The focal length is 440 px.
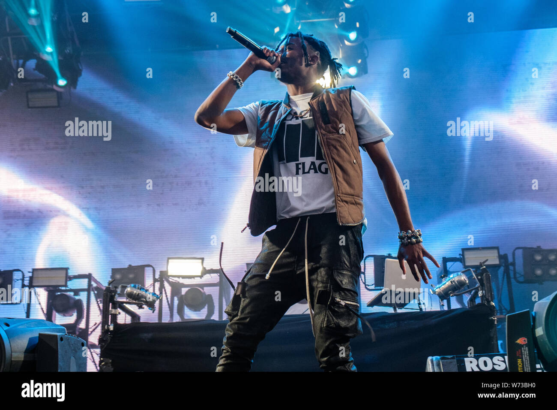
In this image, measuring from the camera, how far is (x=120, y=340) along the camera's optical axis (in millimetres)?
3170

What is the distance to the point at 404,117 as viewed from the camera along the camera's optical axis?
20.5 ft

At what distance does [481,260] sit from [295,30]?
369cm

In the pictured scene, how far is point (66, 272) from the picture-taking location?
5.86 meters

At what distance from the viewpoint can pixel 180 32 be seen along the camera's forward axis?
576 centimetres

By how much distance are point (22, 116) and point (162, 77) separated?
227 centimetres

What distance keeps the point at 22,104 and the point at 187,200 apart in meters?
2.81

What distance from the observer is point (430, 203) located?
6191mm

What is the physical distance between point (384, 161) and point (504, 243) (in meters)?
5.09

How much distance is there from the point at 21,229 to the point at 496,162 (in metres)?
6.87

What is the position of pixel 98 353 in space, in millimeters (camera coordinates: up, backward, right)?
(-2047, -6047, -2491)

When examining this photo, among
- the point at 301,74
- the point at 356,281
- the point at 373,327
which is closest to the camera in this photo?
the point at 356,281

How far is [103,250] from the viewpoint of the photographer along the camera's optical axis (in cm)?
609

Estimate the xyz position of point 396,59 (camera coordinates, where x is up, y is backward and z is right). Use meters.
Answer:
(2.00, -6.02, 1.62)

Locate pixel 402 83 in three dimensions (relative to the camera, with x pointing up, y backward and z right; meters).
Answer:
(1.70, -6.11, 1.74)

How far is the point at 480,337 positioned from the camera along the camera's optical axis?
297cm

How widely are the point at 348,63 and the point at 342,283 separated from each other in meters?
4.80

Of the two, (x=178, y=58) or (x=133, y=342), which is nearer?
(x=133, y=342)

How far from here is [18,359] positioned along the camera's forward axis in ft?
5.60

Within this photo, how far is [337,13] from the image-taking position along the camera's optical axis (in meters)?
5.36

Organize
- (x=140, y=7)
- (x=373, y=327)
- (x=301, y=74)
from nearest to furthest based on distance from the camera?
(x=301, y=74), (x=373, y=327), (x=140, y=7)

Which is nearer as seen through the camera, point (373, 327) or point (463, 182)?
point (373, 327)
